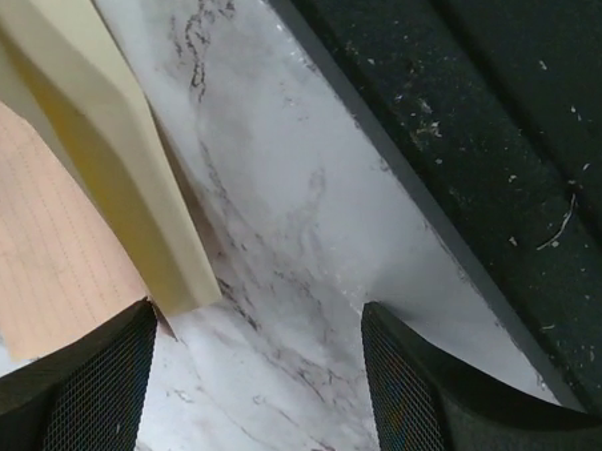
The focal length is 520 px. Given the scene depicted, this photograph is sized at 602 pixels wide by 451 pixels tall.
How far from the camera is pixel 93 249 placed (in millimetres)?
177

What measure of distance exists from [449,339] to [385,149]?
57 millimetres

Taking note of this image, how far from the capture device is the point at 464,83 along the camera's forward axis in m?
0.125

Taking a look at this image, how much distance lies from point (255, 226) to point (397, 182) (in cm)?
4.4

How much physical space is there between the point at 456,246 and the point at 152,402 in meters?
0.133

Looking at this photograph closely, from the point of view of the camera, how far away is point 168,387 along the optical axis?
193 millimetres

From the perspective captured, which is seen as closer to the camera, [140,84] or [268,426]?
[140,84]

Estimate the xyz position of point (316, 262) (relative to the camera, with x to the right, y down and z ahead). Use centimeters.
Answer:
(0.4, 1.1, 15.2)

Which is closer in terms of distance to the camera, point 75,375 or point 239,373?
point 75,375

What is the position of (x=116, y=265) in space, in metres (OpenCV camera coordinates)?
(-0.063, 0.014, 0.177)

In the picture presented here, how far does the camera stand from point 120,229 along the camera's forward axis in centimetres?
15.8

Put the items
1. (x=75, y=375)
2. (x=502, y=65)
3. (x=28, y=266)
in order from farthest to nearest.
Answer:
(x=28, y=266) → (x=502, y=65) → (x=75, y=375)

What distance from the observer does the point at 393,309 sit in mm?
149

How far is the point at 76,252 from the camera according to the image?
0.181 m

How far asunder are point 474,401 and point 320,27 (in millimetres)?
93

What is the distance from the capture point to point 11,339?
0.693ft

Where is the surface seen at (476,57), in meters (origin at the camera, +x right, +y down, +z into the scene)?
(0.040, -0.038, 0.122)

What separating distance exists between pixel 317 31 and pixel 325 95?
1.5 centimetres

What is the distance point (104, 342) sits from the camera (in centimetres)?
10.9

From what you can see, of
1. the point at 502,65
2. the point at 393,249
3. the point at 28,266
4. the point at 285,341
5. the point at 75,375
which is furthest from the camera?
the point at 28,266

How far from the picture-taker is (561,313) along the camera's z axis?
0.137 metres

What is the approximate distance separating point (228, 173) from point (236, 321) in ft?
0.165

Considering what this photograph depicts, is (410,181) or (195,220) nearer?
(410,181)
